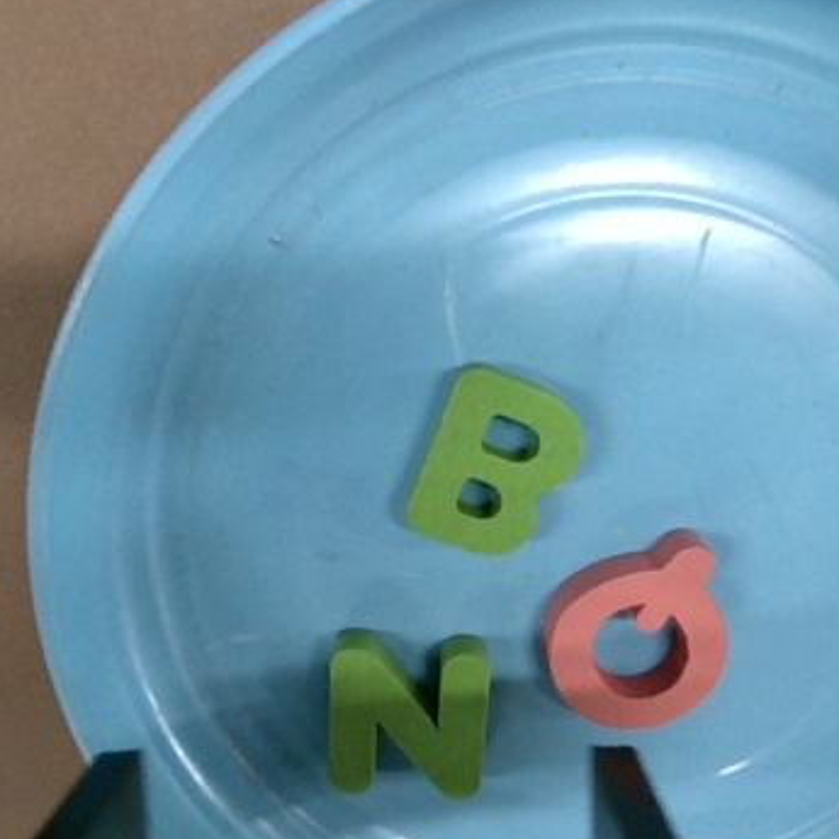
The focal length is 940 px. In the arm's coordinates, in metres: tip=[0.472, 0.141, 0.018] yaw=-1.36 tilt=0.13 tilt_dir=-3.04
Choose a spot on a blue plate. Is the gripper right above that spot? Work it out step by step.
Blue plate: at (755, 178)
Where the gripper would land: (370, 745)
Error right in the image ≈ 0.066 m
Error up in the image ≈ 0.100 m
Image right, in the arm's axes = (cos(yaw), sin(yaw)) = (cos(-1.36), sin(-1.36)) = (0.209, -0.978)
Image up, in the arm's axes = (-sin(yaw), cos(yaw)) = (0.978, 0.209)
Move = error right · image right + error up · image up = 0.066 · (0.209, -0.978) + 0.100 · (0.978, 0.209) = (0.112, -0.044) m
New position = tip + move = (0.472, 0.141) + (0.112, -0.044) = (0.584, 0.097) m
Length of the move = √(0.112² + (-0.044)²) = 0.120 m
Lined up (within 0.02 m)? 0.120 ≥ 0.02, so no
